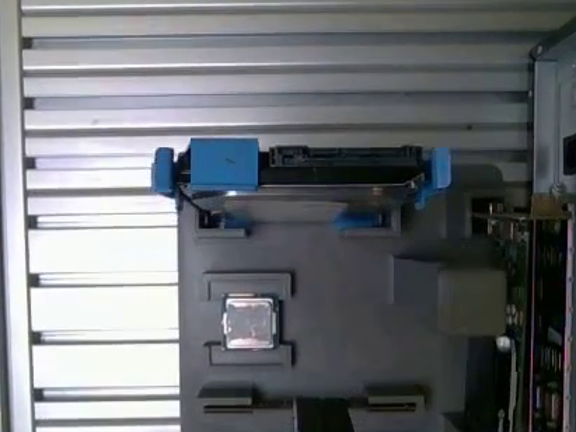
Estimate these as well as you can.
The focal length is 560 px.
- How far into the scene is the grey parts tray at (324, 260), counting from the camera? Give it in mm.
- 365 mm
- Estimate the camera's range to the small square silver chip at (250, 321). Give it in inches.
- 13.8 in
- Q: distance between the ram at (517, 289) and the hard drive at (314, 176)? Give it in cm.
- 14.8 cm
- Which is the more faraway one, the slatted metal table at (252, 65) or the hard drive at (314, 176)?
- the slatted metal table
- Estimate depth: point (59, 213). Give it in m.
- 0.372 m
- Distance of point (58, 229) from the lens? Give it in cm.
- 37.2 cm
